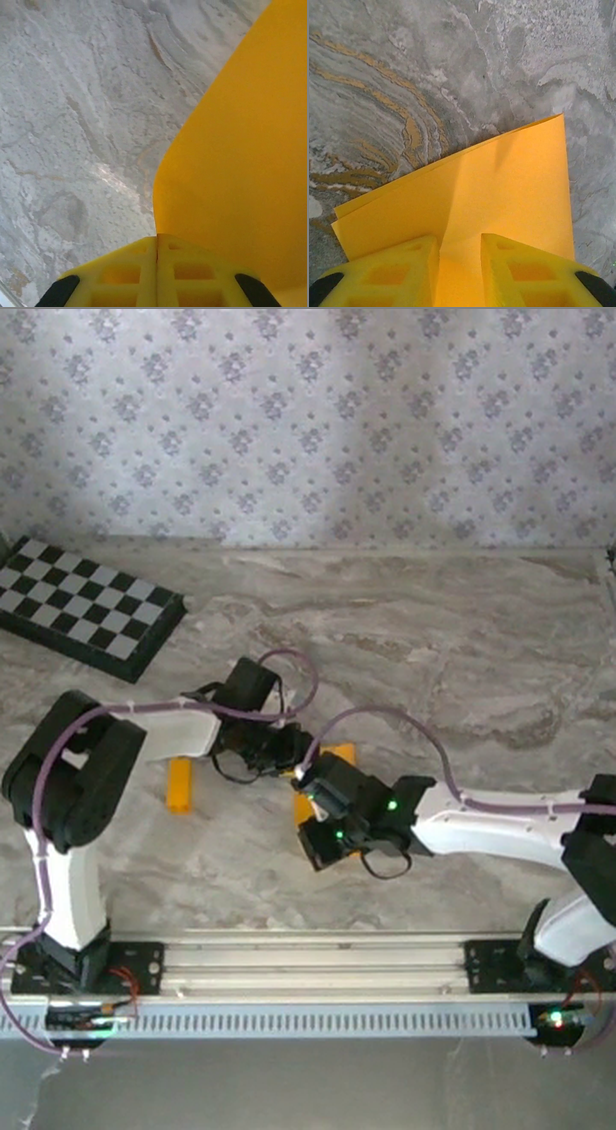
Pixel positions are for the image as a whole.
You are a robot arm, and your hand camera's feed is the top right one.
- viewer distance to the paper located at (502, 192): 10.9 cm
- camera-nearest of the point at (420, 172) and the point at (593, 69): the point at (420, 172)
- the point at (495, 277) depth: 6.2 cm
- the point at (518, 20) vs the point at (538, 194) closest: the point at (518, 20)
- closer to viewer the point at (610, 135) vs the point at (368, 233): the point at (368, 233)
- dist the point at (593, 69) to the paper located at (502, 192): 9.8 cm
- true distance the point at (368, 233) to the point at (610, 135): 19.1 cm
